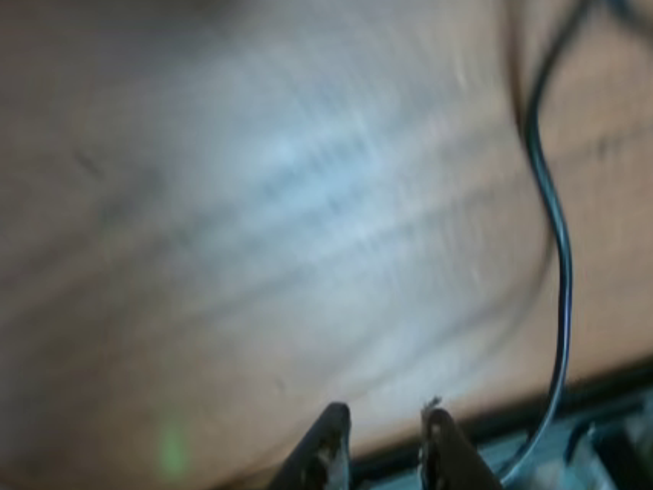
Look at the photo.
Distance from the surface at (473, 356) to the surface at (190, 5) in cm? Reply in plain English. Just about 18.3 cm.
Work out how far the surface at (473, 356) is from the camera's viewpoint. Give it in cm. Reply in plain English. Approximately 22.6 cm.
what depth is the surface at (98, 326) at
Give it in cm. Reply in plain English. Estimated at 16.8 cm.
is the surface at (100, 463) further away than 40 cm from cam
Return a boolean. False
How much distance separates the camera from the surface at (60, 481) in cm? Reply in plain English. It's about 22.6 cm away.
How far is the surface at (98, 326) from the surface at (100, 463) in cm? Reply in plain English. 9.0 cm or so.
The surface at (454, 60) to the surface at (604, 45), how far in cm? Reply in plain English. 4.5 cm
